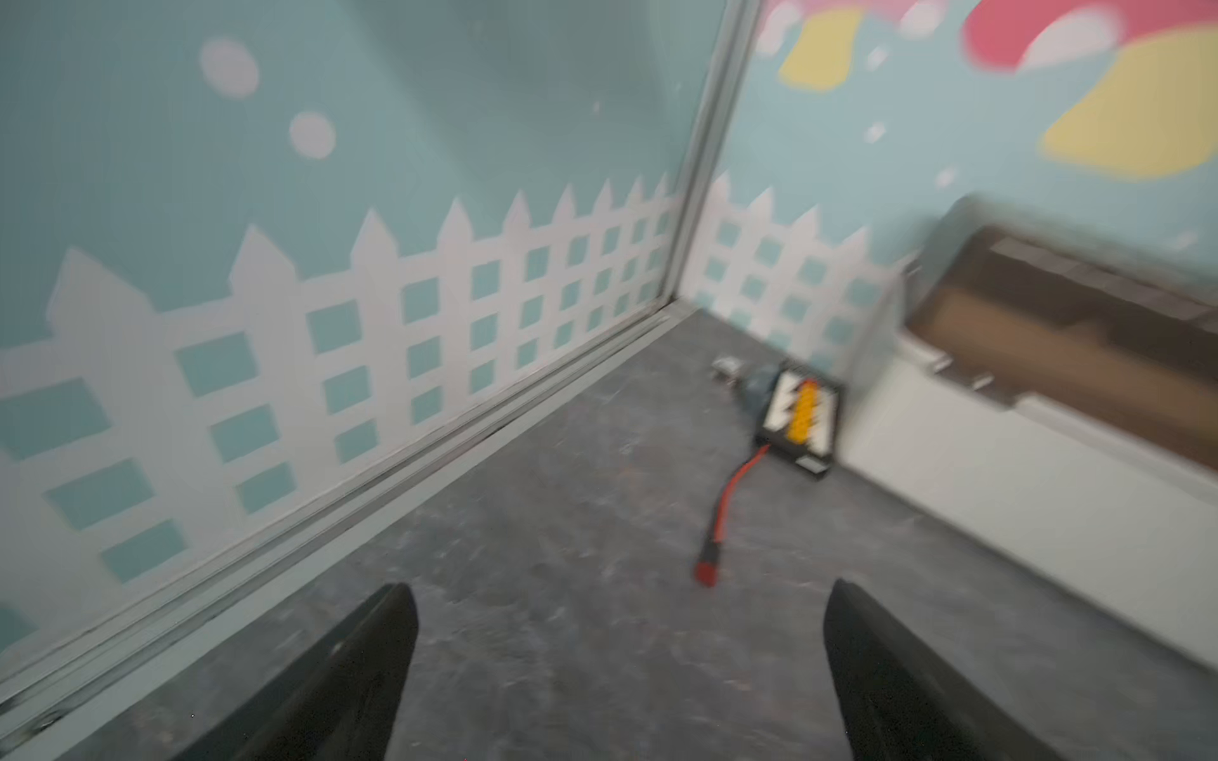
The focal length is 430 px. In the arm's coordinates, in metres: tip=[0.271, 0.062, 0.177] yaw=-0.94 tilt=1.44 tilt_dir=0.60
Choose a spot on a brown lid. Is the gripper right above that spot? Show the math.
Brown lid: pixel (1079, 333)
Going straight down, the gripper lands: below the picture
Offset right in the picture: about 0.312 m
Offset up in the picture: about 0.195 m
Picture right, in the arm's axes = (cos(yaw), sin(yaw)) = (cos(-0.94), sin(-0.94)) = (0.590, -0.808)
Picture up, in the arm's axes = (-sin(yaw), cos(yaw)) = (0.808, 0.590)
Move = offset right * picture right + offset up * picture up = 0.312 * (0.590, -0.808) + 0.195 * (0.808, 0.590) = (0.342, -0.137) m
Target = tip + move = (0.271, 0.062) + (0.342, -0.137) = (0.613, -0.075) m
Distance to move = sqrt(0.342^2 + (-0.137)^2) = 0.368 m
Lined up (within 0.02 m)? 0.368 >= 0.02, so no
